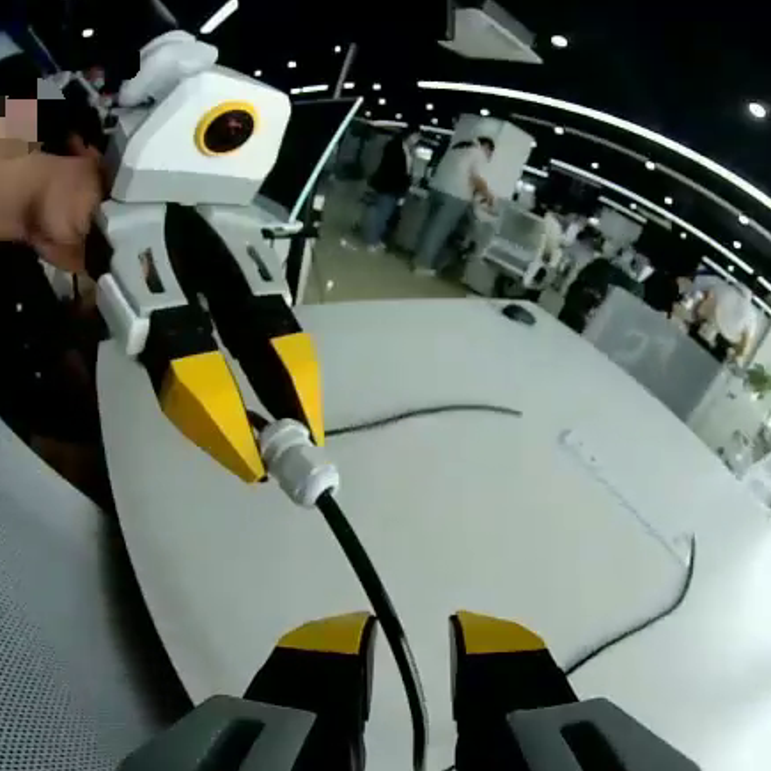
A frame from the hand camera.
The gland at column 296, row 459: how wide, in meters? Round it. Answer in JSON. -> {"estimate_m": 0.02}
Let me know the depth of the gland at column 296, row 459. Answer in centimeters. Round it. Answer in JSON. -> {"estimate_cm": 12}
